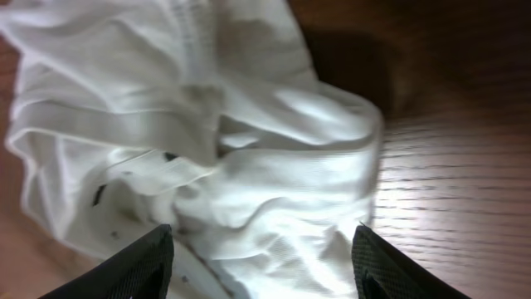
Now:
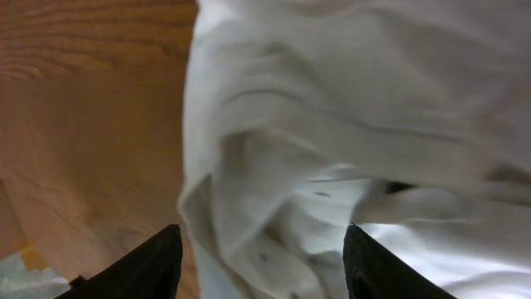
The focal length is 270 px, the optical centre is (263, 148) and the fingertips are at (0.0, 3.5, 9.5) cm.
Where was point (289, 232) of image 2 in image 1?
[139, 208]
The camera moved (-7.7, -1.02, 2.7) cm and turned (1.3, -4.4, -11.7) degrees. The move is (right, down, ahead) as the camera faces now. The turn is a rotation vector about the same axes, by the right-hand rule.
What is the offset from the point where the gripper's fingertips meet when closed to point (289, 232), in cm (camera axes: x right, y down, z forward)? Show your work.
Same point in image 1: (139, 208)
Lens distortion: small
Without the rotation = (139, 208) rotated by (-1.3, 4.4, 11.7) degrees = (153, 189)
Disparity in x = 153 - 289 = -136 px
Pixels from centre = 153 - 263 = -110 px
Depth = (focal length · move right - pixels from centre · move ahead) / disparity = (270 · (-7.7) - (-110) · 2.7) / (-136) = (-2079 - (-297)) / (-136) = -1782 / (-136) = 13.1 cm
Right of the camera = (x - centre x) · depth / focal length = (289 - 263) · 13.1 / 270 = 1.3 cm
Down from the camera = (y - centre y) · depth / focal length = (232 - 148) · 13.1 / 270 = 4.1 cm
Offset = (right, down, depth) - fingertips = (1.3, 4.1, 13.1) - (0.0, 3.5, 9.5) = (1.3, 0.6, 3.6) cm
If I closed now, would that point be between the fingertips? no
